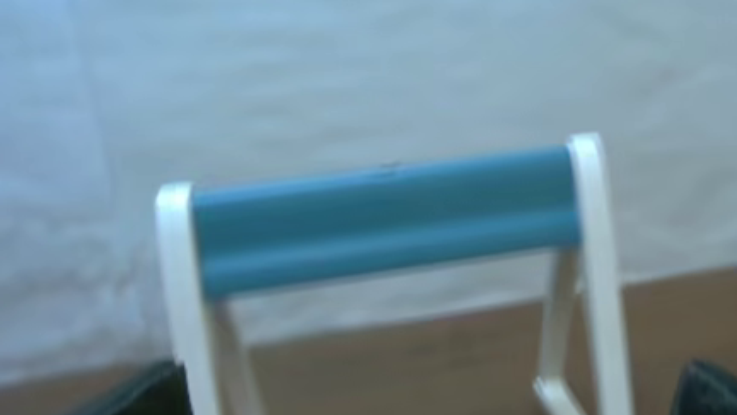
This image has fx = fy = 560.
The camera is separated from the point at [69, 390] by 668mm.
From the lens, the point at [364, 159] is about 661mm away.
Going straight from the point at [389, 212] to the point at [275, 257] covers 81mm.
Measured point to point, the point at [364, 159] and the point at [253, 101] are 139mm apart.
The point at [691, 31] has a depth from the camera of 647mm.
